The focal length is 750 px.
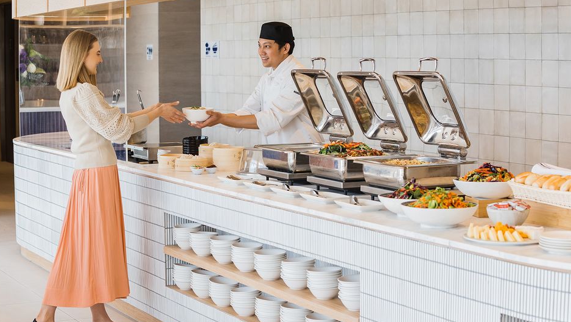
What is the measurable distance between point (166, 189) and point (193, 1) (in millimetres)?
5078

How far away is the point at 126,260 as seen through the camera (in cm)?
457

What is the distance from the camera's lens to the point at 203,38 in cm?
820

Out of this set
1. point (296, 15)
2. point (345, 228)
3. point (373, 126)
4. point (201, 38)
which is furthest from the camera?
point (201, 38)

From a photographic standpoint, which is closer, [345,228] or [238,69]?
[345,228]

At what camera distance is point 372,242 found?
9.26 feet

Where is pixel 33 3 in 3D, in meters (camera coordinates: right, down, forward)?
(-2.14, -1.33, 6.35)

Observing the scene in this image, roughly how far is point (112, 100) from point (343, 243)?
2.45m

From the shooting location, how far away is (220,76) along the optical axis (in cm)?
791

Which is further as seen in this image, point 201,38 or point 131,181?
point 201,38

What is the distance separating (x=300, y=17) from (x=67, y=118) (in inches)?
125

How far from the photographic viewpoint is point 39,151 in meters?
5.79

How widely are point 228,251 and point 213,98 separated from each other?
4441 mm

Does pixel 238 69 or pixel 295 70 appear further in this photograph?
pixel 238 69

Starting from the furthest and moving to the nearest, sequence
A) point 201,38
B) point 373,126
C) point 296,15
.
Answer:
point 201,38, point 296,15, point 373,126

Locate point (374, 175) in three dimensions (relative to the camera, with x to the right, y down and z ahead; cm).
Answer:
(39, 6, 324)

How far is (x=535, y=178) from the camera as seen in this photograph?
2.72m

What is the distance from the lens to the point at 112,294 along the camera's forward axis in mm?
4107

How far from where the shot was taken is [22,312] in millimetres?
4789

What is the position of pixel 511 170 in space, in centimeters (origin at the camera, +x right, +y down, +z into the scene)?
(150, 6, 499)

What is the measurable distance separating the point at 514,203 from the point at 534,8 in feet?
7.86

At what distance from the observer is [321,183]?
355 centimetres

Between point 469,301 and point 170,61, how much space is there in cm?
661
